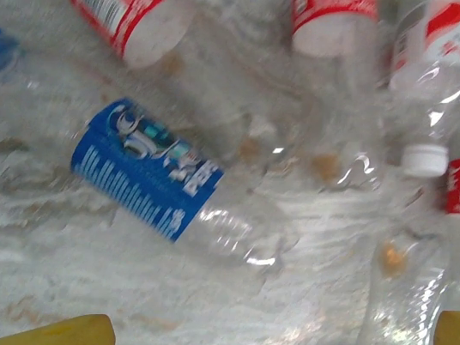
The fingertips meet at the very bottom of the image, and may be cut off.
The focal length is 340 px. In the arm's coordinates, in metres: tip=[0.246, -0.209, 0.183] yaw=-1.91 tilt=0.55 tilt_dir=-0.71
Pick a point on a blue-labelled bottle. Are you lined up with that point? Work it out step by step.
Blue-labelled bottle: at (152, 180)
Going straight down, the gripper lands at: (224, 265)
Error right in the picture ≈ -0.046 m
Error up in the picture ≈ 0.056 m
Picture right, in the arm's axes = (cos(yaw), sin(yaw)) = (cos(-1.91), sin(-1.91)) = (-0.333, -0.943)
Picture up, in the arm's axes = (-sin(yaw), cos(yaw)) = (0.943, -0.333)
Move = error right × picture right + error up × picture up = -0.046 × (-0.333, -0.943) + 0.056 × (0.943, -0.333) = (0.068, 0.025) m
Goal = tip + move = (0.246, -0.209) + (0.068, 0.025) = (0.314, -0.184) m
Distance to move = √(0.068² + 0.025²) = 0.072 m
Lined up (within 0.02 m)? 0.072 ≥ 0.02, so no
